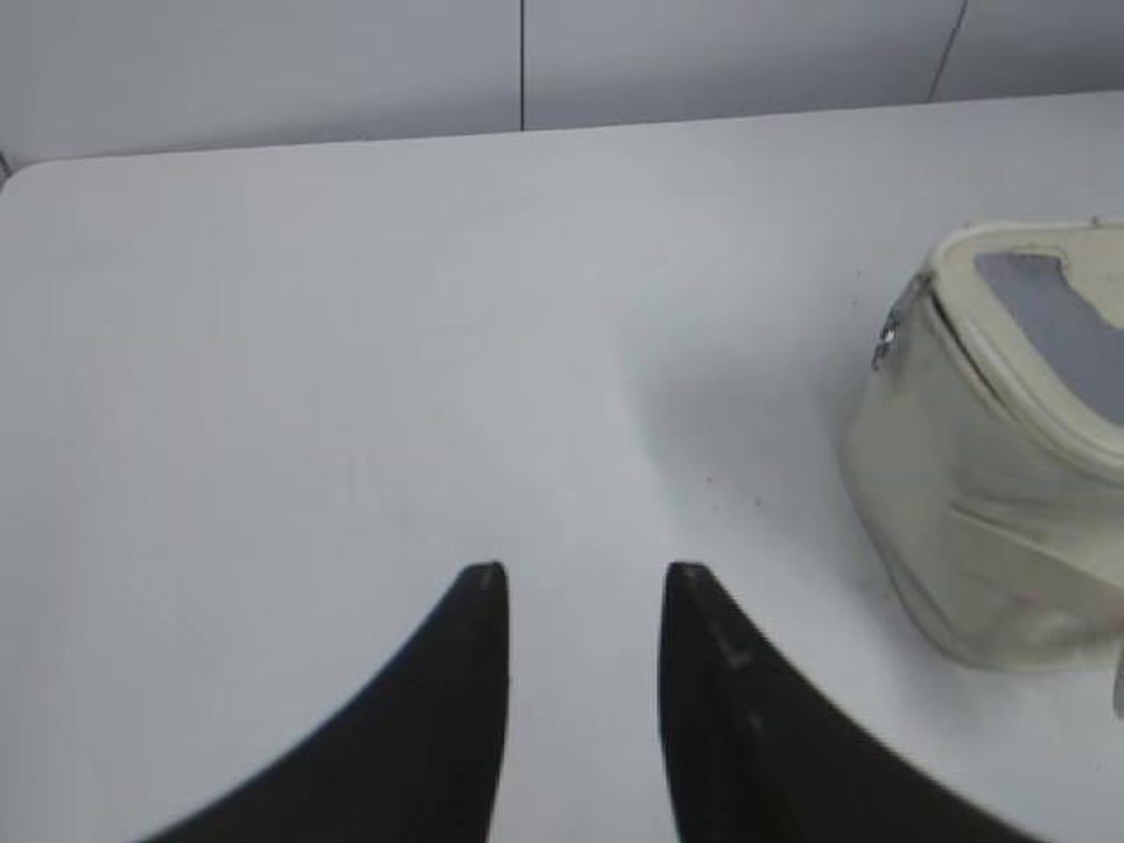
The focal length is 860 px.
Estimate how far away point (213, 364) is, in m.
0.517
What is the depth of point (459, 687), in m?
0.085
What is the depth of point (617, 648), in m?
0.403
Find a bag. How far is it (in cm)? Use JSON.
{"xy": [986, 446], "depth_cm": 33.6}
